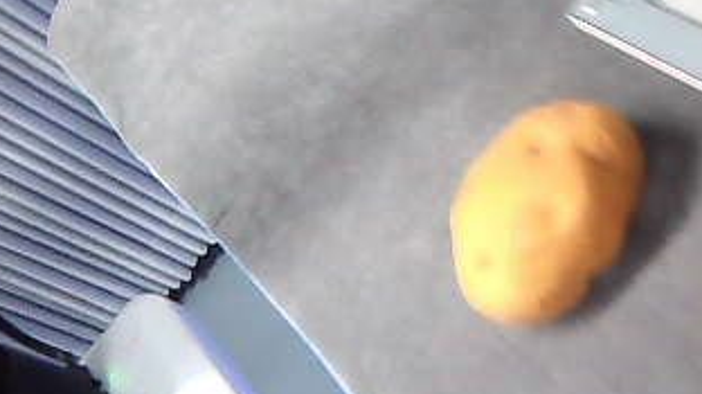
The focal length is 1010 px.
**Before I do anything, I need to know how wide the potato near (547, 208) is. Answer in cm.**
The potato near (547, 208): about 6.7 cm.

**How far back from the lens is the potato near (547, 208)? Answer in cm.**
36.9 cm or so.

